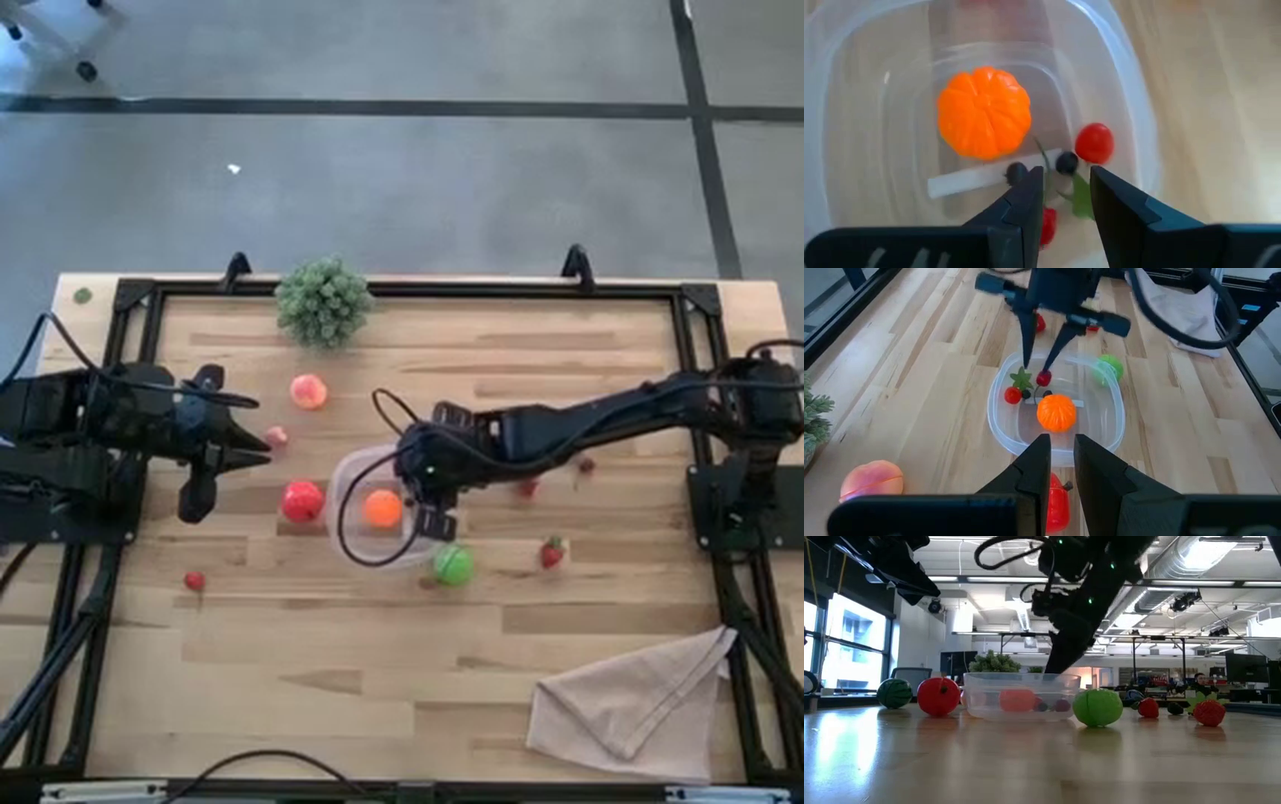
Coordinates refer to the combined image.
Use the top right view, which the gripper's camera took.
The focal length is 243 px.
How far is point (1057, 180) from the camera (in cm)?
16.3
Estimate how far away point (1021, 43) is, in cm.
17.9
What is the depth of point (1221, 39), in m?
0.20
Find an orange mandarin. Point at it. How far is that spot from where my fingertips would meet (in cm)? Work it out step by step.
Where the fingertips would meet: pixel (1070, 176), depth ≈ 10.9 cm
Orange mandarin: pixel (983, 112), depth ≈ 12.7 cm
Forward = object depth - fingertip depth = 12.7 - 10.9 = 1.8 cm
Right of the fingertips ≈ -4.4 cm
Down from the fingertips ≈ -3.1 cm
Straight-line distance = √(forward² + right² + down²) = √(1.8² + (-4.4)² + (-3.1)²) = 5.7 cm
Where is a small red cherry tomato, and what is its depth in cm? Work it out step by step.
Location: (1094, 143)
Opposite edges: (1091, 162), (1099, 123)
Span in the image = √((1099 - 1091)² + (162 - 123)²) = 40 px
Actual span ≈ 2.7 cm
Distance = focal length · actual span / span in the image = 243 · 2.7 / 40 = 16.4 cm
